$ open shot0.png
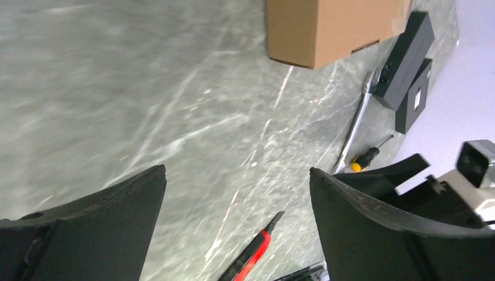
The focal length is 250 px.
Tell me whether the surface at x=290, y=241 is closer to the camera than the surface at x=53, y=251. No.
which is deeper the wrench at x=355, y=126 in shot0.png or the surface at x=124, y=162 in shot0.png The wrench at x=355, y=126 in shot0.png.
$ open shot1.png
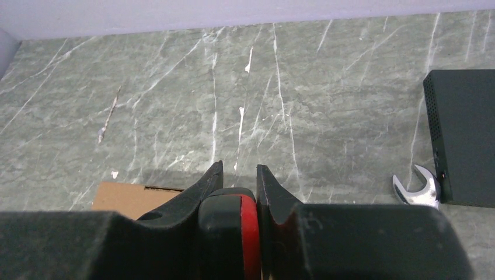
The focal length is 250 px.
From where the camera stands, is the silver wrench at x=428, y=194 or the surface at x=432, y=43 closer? The silver wrench at x=428, y=194.
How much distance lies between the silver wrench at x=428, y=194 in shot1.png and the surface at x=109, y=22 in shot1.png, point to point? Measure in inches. 22.4 inches.
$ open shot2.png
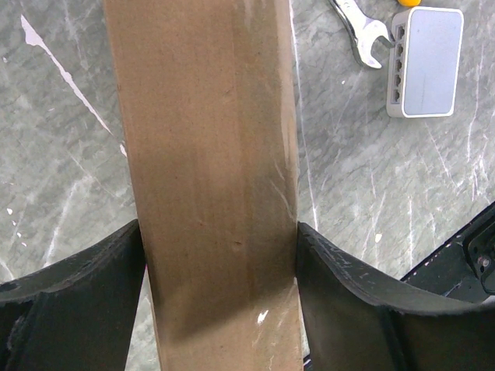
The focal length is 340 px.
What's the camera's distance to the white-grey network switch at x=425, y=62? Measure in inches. 13.3 inches.
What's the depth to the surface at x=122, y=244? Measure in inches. 4.3 inches.
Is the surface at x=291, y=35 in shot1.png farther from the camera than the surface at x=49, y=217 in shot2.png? Yes.
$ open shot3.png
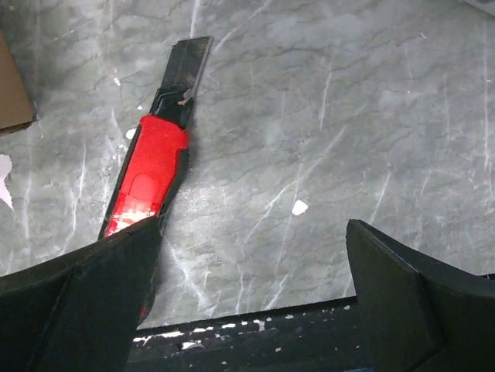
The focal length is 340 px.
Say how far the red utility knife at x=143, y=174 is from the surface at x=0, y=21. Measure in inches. 4.1 inches.
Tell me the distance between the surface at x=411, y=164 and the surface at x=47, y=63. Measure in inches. 8.3 inches.
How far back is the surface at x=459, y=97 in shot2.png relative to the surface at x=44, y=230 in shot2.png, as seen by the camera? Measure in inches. 4.7 inches.
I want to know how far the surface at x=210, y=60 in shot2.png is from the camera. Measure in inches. 4.3 inches.
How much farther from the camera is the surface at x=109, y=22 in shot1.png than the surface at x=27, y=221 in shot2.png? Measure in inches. 7.9 inches.
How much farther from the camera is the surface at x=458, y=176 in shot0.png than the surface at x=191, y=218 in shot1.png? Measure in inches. 8.5 inches.
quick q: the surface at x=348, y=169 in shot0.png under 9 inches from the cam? No.
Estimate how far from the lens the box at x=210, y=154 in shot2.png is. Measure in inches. 4.5 inches.
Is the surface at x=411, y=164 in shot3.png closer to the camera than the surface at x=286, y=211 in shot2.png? No.
